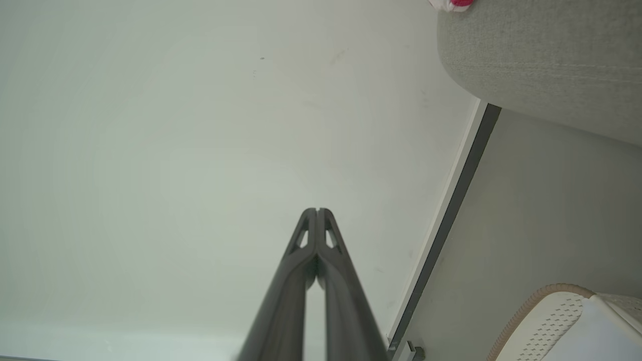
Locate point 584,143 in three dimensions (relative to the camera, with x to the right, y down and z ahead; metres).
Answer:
(0.483, -0.104, 0.418)

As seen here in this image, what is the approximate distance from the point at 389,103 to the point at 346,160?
0.561ft

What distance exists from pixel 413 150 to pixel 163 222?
74.1 cm

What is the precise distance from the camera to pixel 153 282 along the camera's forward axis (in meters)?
0.826

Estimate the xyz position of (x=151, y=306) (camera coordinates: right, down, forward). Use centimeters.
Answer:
(-61.6, 39.0, 87.8)

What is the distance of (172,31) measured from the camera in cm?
50.2

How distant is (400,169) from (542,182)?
0.305 metres

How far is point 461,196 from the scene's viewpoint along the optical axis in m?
0.701

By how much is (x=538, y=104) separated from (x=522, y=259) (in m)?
0.454

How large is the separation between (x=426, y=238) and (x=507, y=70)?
622mm

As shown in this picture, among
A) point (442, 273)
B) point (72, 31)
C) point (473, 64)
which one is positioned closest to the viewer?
point (473, 64)

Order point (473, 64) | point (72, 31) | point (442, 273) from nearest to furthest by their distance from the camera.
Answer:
point (473, 64) → point (72, 31) → point (442, 273)

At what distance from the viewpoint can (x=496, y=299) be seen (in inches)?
23.25

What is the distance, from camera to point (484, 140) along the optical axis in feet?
2.044

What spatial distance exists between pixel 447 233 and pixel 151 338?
3.913 ft

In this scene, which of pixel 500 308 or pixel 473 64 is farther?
pixel 500 308

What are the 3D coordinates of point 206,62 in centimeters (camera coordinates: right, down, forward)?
(-25.1, -30.6, 53.3)

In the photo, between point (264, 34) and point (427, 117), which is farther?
point (427, 117)

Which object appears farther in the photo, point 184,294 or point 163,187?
point 184,294

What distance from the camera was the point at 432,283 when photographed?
859 millimetres

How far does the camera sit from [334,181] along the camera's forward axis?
0.673 m

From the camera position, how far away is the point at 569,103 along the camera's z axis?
0.608ft

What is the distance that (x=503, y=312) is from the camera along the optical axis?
566 millimetres
